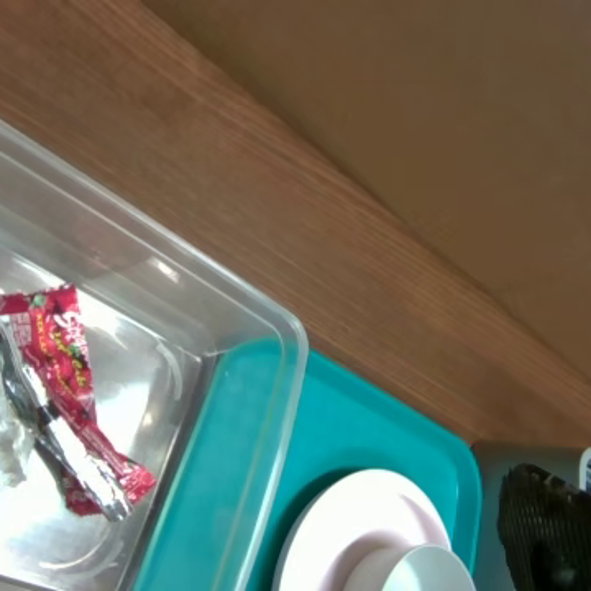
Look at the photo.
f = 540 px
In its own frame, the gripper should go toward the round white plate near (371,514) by 9.9 centimeters right and 26.9 centimeters down.
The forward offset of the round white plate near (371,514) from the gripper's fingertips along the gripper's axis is 23.3 centimeters.
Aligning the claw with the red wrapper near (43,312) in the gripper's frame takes 11.3 centimeters left and 6.6 centimeters down.
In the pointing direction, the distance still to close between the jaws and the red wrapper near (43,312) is 19.0 centimeters.
